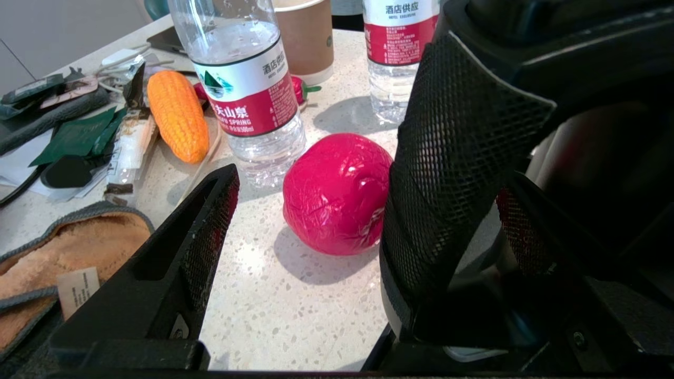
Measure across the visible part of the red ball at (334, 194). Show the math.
True size ~ 7.8 cm
Opposite edges: (325, 253), (344, 133)
Size in pixels = sqrt((344 - 325)**2 + (253 - 133)**2) = 121 px
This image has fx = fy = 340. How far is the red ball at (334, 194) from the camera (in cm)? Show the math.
Depth = focal length * true size / size in pixels = 340 * 7.8 / 121 = 21.9 cm
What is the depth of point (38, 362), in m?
0.196
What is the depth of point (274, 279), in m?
0.238
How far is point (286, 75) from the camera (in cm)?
24.6
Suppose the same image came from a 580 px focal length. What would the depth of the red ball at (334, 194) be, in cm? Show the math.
Depth = focal length * true size / size in pixels = 580 * 7.8 / 121 = 37.4 cm
